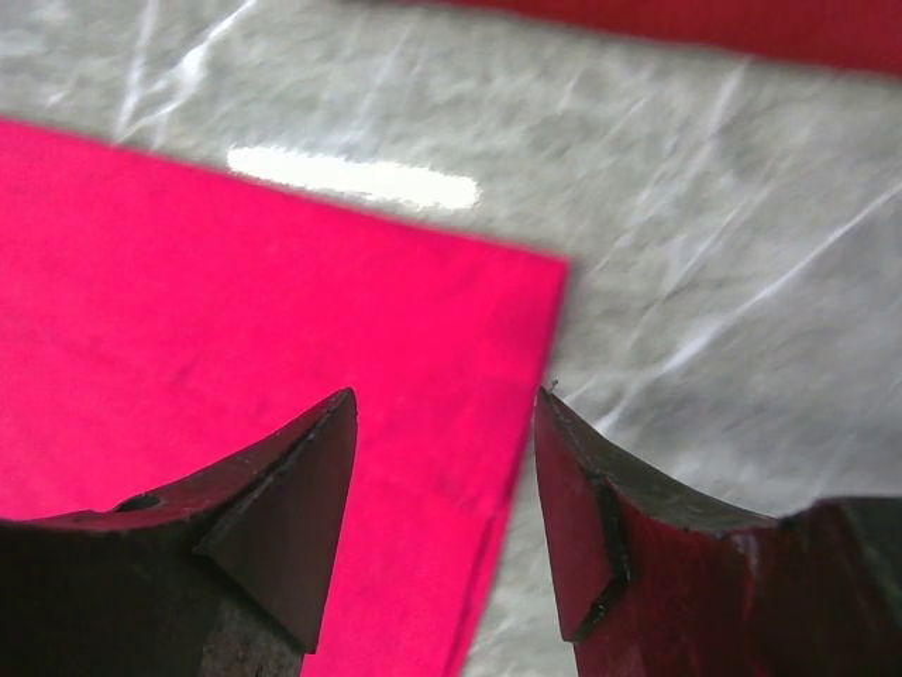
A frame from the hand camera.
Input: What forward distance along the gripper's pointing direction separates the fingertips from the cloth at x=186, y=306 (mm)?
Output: The cloth at x=186, y=306 lies ahead of the gripper tips, along the gripper axis, by 80 millimeters.
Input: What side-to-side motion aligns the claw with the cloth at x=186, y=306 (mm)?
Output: Measured sideways from the fingers, the position of the cloth at x=186, y=306 is 114 millimeters left.
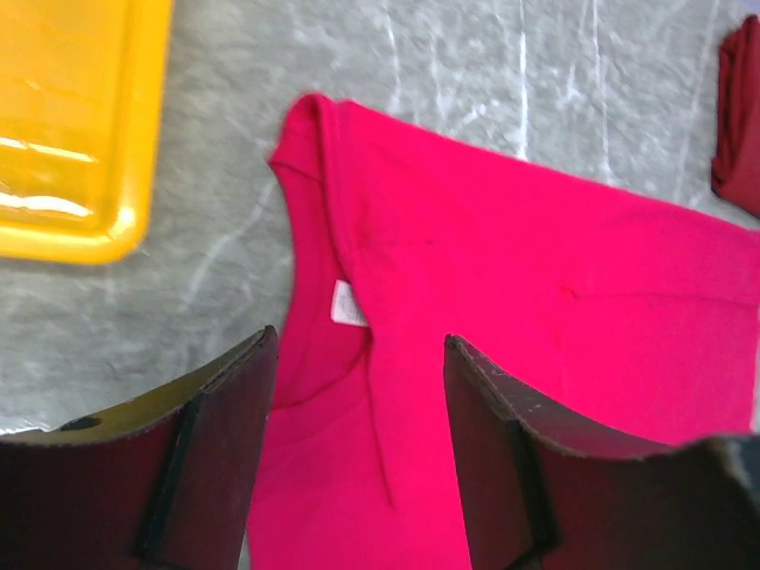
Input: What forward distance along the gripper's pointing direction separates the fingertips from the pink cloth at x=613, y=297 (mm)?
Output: The pink cloth at x=613, y=297 lies ahead of the gripper tips, along the gripper axis, by 189 millimeters.
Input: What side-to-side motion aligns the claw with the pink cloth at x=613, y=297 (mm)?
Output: Measured sideways from the fingers, the position of the pink cloth at x=613, y=297 is 222 millimeters right.
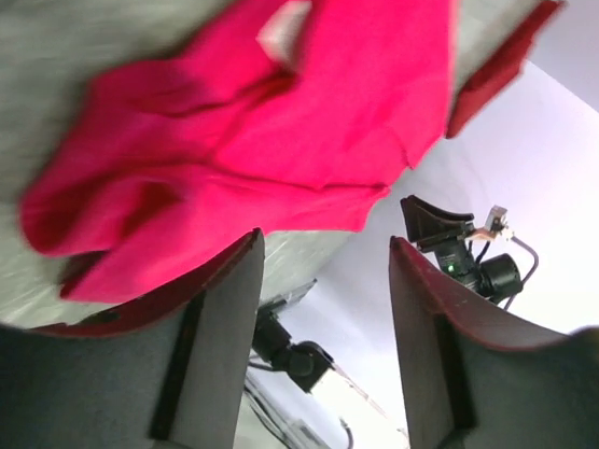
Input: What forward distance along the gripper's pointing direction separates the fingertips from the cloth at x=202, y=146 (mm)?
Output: The cloth at x=202, y=146 lies ahead of the gripper tips, along the gripper axis, by 67 millimeters.
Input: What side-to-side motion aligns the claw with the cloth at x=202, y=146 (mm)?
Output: Measured sideways from the fingers, the position of the cloth at x=202, y=146 is 65 millimeters left.
